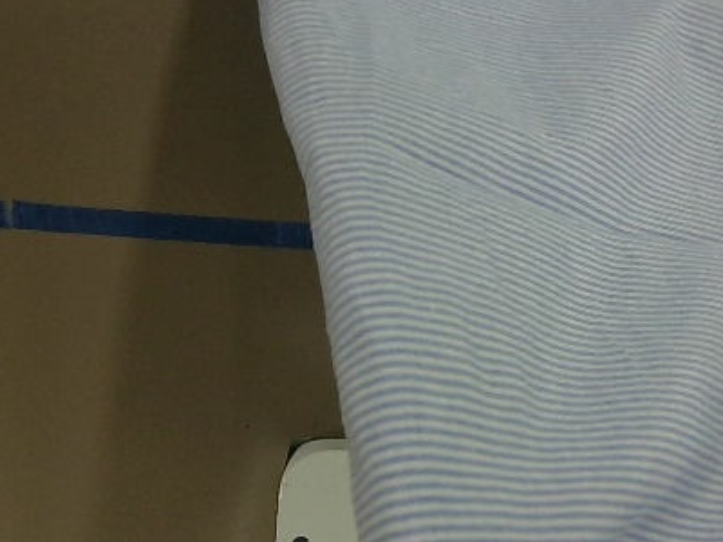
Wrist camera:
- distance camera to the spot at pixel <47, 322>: 0.319 metres
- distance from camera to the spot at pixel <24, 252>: 0.314 metres
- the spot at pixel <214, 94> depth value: 0.310 metres
